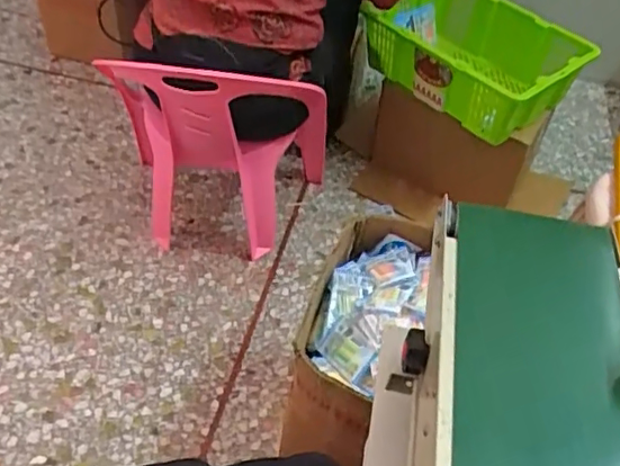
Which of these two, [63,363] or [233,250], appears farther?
[233,250]

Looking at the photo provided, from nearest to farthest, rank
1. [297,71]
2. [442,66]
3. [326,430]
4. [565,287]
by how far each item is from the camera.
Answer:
[565,287] < [326,430] < [297,71] < [442,66]

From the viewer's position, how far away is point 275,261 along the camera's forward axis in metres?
1.569

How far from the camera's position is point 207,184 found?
171.6cm

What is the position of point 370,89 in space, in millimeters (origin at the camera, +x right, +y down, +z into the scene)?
(203, -478, 2105)

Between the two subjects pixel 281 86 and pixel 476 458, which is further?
pixel 281 86

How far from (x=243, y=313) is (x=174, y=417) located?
27.2 centimetres

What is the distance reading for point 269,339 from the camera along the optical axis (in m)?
1.420

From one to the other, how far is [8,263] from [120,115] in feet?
1.663

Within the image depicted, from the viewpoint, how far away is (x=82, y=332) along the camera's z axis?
139.7 centimetres

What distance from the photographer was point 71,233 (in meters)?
1.564

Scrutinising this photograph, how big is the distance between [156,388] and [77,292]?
0.310m

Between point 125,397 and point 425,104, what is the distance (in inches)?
37.86

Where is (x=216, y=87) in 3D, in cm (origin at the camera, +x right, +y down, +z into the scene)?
(-15.8, -24.7, 108.1)

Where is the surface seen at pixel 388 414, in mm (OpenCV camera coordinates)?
(72, 165, 587)

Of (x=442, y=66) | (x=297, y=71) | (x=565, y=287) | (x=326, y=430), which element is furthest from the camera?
(x=442, y=66)

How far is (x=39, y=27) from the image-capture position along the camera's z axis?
76.21 inches

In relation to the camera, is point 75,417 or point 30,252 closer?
point 75,417

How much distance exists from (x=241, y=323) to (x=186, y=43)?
61.5cm

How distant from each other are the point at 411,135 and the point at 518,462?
121.5cm

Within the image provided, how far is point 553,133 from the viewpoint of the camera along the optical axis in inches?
78.56

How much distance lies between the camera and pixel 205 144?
51.24 inches

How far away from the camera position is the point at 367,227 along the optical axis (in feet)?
3.674
